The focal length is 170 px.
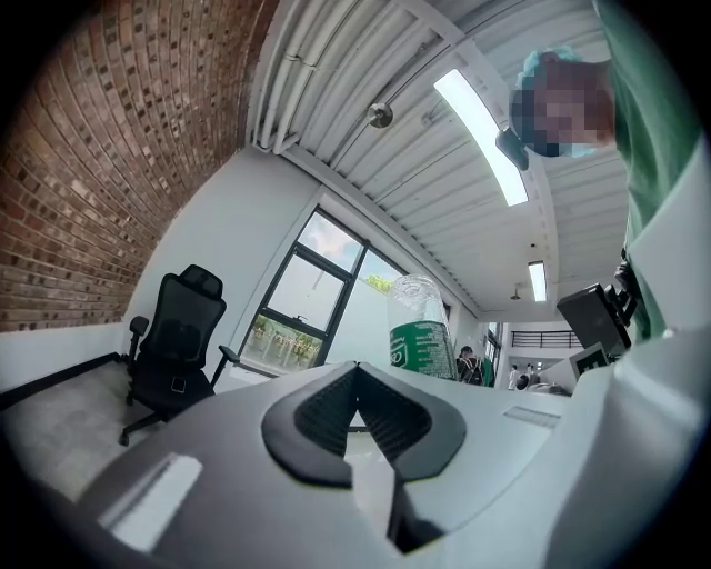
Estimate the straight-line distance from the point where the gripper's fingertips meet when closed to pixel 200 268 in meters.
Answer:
1.406

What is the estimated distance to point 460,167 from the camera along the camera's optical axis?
1313mm

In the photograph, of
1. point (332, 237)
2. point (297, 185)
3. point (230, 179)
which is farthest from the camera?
point (332, 237)

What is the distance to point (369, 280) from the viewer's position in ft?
8.160

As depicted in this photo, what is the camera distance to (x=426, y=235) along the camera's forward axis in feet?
7.815

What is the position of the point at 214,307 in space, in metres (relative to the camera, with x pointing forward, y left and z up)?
(1.066, 1.058, -0.189)

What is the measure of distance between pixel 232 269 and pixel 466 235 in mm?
2806

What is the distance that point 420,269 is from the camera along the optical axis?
106.10 inches

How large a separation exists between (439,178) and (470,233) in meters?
0.955

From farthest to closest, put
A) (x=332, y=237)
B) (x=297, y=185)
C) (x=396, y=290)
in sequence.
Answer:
1. (x=332, y=237)
2. (x=297, y=185)
3. (x=396, y=290)

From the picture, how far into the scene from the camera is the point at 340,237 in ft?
7.635

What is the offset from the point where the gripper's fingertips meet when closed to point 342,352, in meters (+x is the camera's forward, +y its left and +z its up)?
(1.988, 0.152, -0.865)

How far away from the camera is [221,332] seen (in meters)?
1.198

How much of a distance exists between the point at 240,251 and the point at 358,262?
148.3 cm

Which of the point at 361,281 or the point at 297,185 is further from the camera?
the point at 361,281

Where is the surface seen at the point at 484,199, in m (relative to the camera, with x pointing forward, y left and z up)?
(1.486, -1.462, 0.929)

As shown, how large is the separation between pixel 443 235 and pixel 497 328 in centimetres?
649.7

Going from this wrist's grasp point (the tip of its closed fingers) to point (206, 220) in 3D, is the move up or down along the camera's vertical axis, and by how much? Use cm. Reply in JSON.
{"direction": "up", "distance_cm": 62.7}

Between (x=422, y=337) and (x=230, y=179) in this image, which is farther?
(x=230, y=179)

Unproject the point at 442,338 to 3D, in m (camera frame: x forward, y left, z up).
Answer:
(0.138, -0.081, -0.051)

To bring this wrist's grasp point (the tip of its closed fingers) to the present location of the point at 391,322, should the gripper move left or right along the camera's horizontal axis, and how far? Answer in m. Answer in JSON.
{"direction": "right", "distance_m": 0.032}

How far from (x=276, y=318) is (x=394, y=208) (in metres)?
2.041

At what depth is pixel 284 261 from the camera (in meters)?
1.840

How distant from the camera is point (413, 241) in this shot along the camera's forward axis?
2.506 meters

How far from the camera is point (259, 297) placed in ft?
4.654

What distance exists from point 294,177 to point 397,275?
2124mm

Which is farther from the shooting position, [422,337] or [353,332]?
[353,332]
